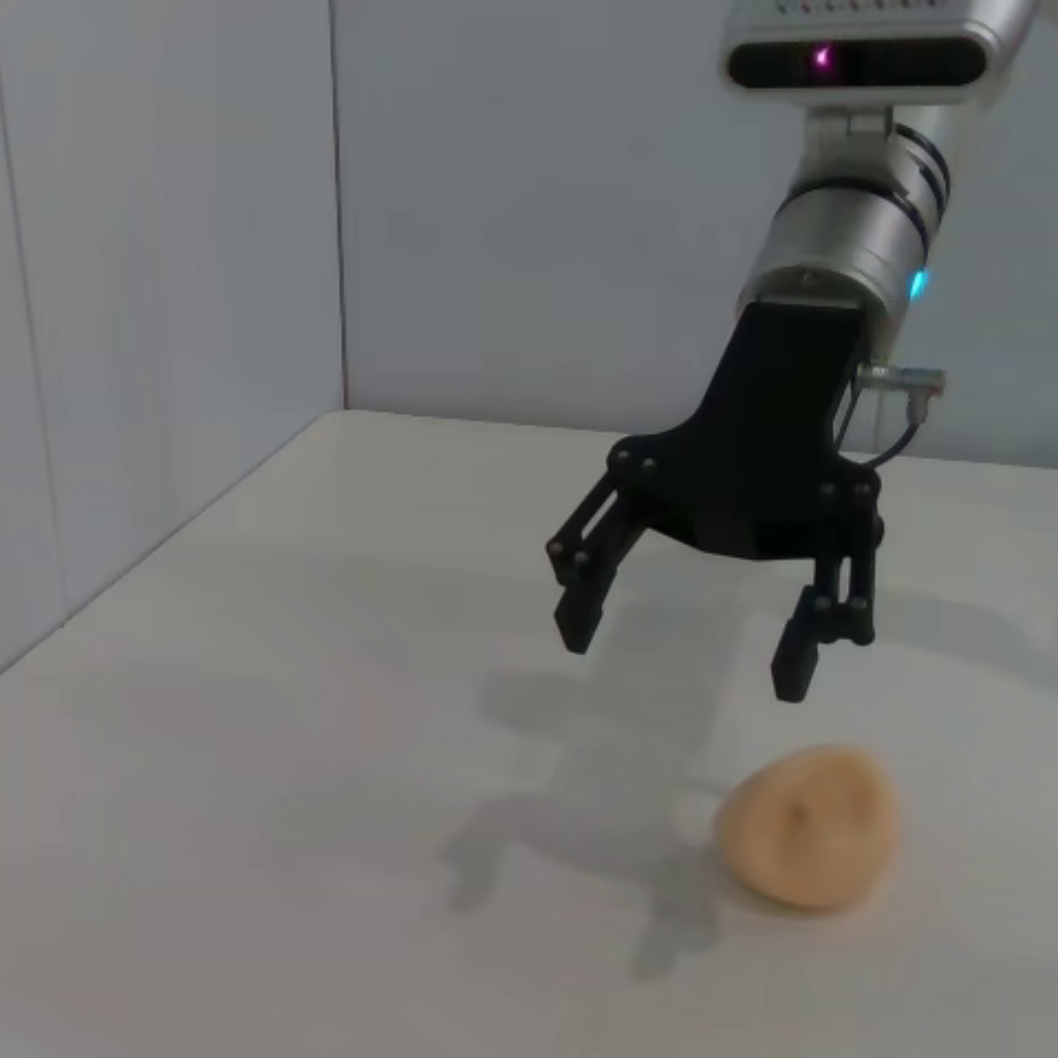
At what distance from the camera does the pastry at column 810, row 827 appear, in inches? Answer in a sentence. From the viewpoint of this photo, the pastry at column 810, row 827 is 18.8 inches away.
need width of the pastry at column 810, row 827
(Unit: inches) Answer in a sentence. The real-world width of the pastry at column 810, row 827 is close to 2.5 inches.
